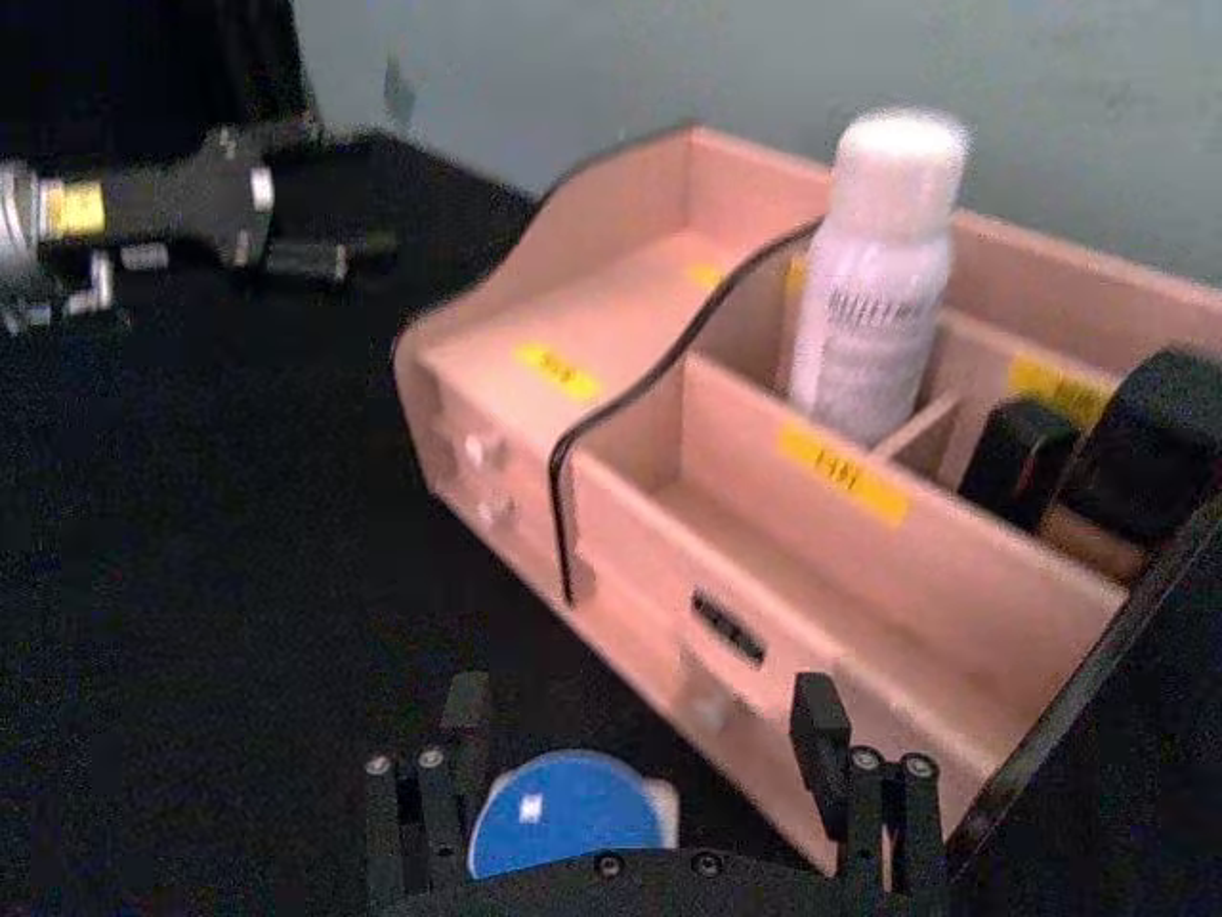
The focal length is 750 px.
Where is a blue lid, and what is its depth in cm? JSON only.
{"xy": [569, 803], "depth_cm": 21.1}
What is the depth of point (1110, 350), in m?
0.271
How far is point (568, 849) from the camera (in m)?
0.203
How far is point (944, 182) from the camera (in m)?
0.208
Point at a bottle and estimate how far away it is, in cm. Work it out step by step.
Position in the image: (881, 249)
Edges: (808, 257), (943, 289)
Apparent size = sqrt((943 - 808)**2 + (289 - 257)**2) = 139 px
Real size ~ 4.2 cm
Depth = focal length * real size / apparent size = 750 * 4.2 / 139 = 22.7 cm
